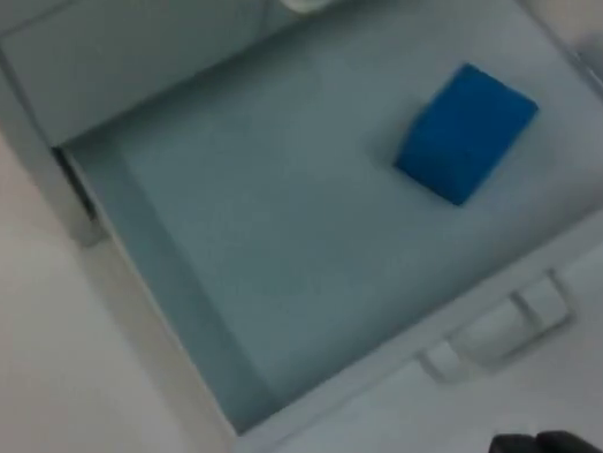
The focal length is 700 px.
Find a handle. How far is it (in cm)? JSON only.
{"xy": [500, 333], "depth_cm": 39.1}
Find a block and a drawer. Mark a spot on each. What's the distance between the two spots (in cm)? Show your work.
Block: at (466, 131), depth ≈ 38.6 cm
Drawer: at (170, 289), depth ≈ 40.3 cm
Gap in the image plane ≈ 18.4 cm
Depth gap = 40.3 - 38.6 = 1.7 cm
Total distance = √(gap in the image plane² + depth gap²) = √(18.4² + 1.7²) = 18.5 cm
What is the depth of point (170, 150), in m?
0.43
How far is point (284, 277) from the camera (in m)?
0.41
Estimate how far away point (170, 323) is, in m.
0.40
